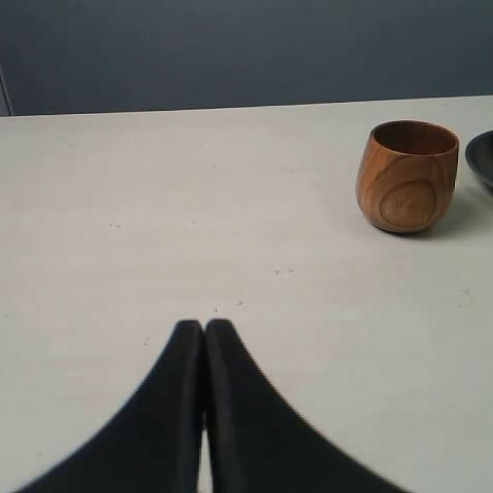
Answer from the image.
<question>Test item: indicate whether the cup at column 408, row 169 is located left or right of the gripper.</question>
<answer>right</answer>
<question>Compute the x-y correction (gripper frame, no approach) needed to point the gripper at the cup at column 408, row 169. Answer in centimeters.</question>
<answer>right 15.7 centimeters / down 2.5 centimeters</answer>
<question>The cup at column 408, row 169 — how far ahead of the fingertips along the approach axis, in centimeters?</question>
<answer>27.4 centimeters</answer>
